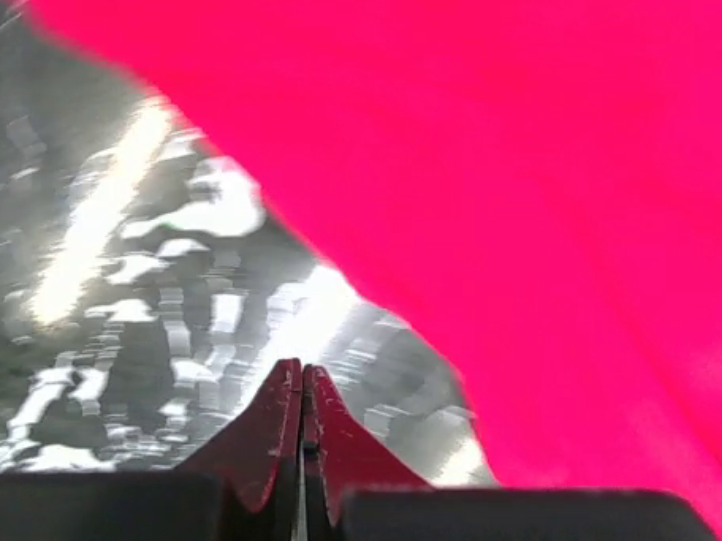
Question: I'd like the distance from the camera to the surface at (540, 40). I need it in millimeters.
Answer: 227 mm

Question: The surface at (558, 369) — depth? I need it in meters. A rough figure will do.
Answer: 0.27 m

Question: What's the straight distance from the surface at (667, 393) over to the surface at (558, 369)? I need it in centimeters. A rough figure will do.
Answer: 5 cm

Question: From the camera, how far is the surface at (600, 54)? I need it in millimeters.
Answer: 231 mm

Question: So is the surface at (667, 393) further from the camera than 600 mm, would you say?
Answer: no

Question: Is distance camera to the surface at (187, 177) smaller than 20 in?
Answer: yes

